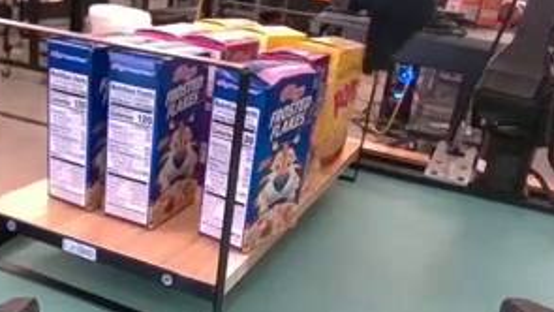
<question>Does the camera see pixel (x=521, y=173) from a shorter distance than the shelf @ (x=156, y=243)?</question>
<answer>no</answer>
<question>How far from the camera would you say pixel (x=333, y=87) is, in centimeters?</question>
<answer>55 centimeters</answer>
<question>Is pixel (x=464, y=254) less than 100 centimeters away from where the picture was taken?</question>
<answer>yes</answer>
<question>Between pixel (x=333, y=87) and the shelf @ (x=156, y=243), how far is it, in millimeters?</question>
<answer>231 millimeters</answer>
